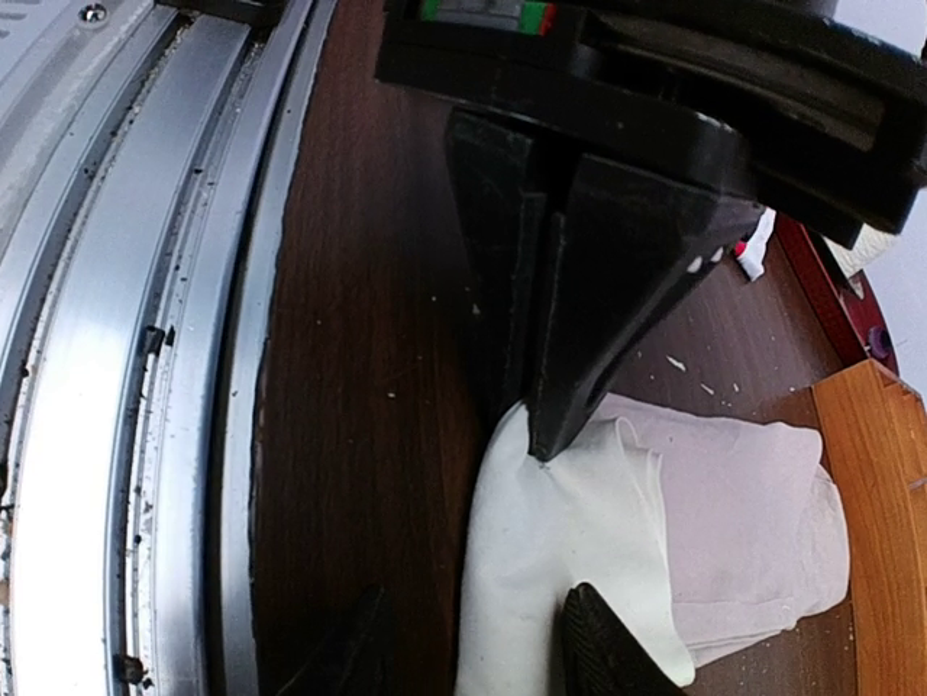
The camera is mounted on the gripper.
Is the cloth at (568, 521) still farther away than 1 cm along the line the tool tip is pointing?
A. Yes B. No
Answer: A. Yes
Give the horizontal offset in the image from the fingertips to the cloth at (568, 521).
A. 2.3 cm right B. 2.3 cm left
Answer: A. 2.3 cm right
